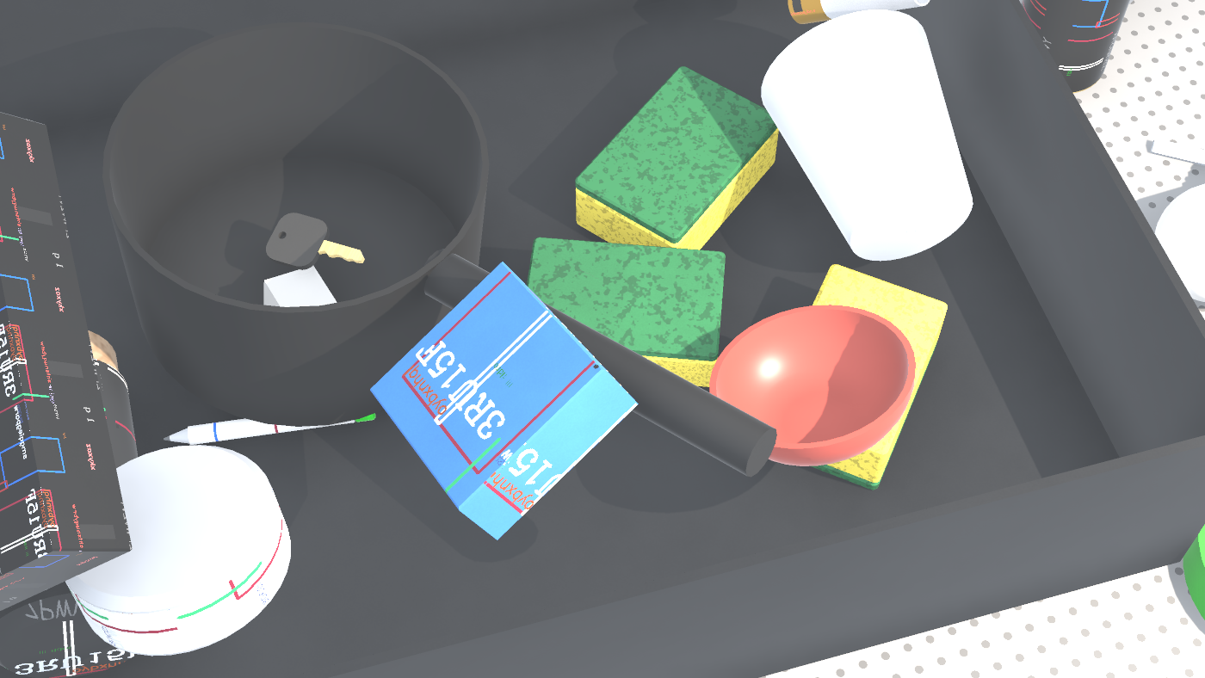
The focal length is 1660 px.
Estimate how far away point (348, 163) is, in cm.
86.3
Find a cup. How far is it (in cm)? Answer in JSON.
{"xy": [872, 132], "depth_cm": 76.4}
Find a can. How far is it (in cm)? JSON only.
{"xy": [188, 552], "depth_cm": 63.0}
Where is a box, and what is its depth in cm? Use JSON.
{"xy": [501, 401], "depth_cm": 64.9}
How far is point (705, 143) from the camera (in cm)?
83.6
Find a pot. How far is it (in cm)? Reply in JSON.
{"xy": [375, 194], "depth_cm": 85.2}
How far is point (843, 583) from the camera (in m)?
0.66
